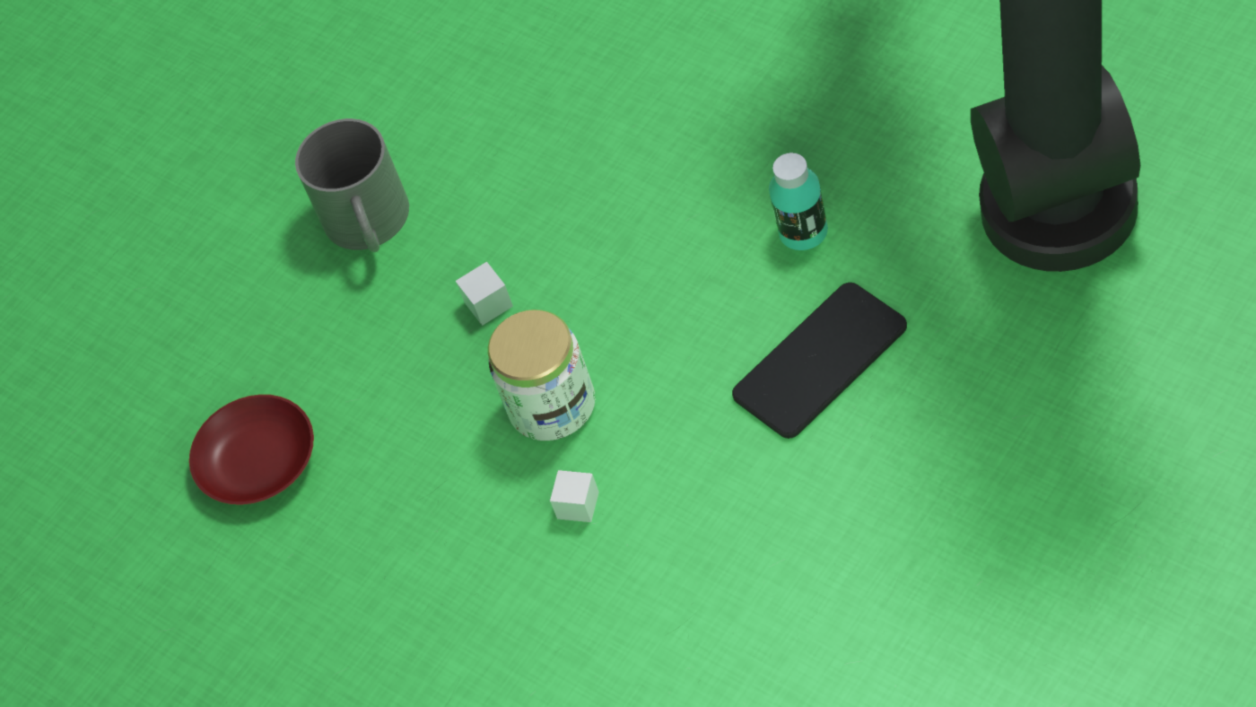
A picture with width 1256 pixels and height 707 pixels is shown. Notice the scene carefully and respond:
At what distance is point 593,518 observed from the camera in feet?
7.28

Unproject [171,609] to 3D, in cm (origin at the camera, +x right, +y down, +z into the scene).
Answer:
(-40.1, 22.5, 224.4)

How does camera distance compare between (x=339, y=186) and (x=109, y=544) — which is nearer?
(x=109, y=544)

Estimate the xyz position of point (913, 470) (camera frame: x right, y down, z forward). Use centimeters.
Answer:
(24.5, 10.0, 218.6)

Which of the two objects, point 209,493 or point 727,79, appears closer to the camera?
point 209,493

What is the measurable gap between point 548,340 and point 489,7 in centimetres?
50.6

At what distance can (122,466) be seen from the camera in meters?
2.34

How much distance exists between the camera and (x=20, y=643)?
225.3 centimetres

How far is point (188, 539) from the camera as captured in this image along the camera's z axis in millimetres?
2283

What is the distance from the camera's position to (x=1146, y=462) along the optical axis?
2.15m

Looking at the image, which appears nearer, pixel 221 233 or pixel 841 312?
pixel 841 312

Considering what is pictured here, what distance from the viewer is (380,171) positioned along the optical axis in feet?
7.78

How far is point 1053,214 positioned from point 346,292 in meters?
0.66

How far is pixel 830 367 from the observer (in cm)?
225.1

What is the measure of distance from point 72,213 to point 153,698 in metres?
0.56

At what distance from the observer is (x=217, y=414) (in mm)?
2330

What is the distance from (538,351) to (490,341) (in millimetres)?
46
